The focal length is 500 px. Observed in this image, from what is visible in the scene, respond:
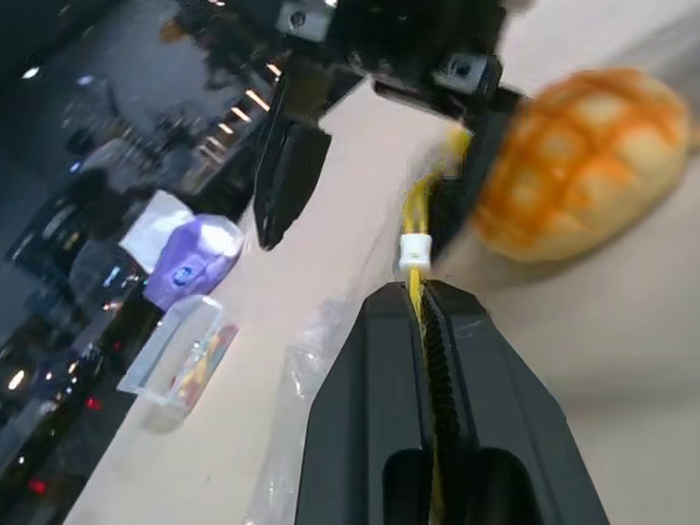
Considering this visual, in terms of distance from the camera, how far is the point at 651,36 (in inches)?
9.27

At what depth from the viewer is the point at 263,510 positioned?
23.6cm

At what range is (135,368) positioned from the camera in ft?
1.62

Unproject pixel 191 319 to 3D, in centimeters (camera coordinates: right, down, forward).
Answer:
(-15.0, 5.4, 47.5)

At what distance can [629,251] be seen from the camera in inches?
6.67

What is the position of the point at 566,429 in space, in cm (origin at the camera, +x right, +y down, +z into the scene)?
(2.8, 2.1, 6.2)

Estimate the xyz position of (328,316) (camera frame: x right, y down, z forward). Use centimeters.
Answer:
(-1.4, 3.4, 31.4)

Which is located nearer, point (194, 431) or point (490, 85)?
point (490, 85)

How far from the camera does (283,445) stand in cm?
26.0

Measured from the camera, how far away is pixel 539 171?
7.00 inches

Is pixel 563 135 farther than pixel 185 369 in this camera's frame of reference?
No

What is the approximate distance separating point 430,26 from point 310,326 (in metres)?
0.21

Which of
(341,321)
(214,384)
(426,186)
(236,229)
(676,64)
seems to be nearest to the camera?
(426,186)

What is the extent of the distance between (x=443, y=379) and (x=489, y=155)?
11.2 centimetres

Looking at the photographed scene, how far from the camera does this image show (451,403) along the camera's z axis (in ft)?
0.22

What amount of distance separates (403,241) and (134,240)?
597 mm

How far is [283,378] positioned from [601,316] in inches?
7.96

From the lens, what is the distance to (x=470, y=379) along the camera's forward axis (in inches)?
2.61

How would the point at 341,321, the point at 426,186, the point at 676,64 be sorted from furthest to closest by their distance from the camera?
the point at 341,321, the point at 676,64, the point at 426,186

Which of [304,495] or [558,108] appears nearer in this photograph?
[304,495]

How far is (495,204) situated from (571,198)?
1.13 inches

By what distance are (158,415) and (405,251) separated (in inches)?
17.66

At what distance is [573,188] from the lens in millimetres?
171
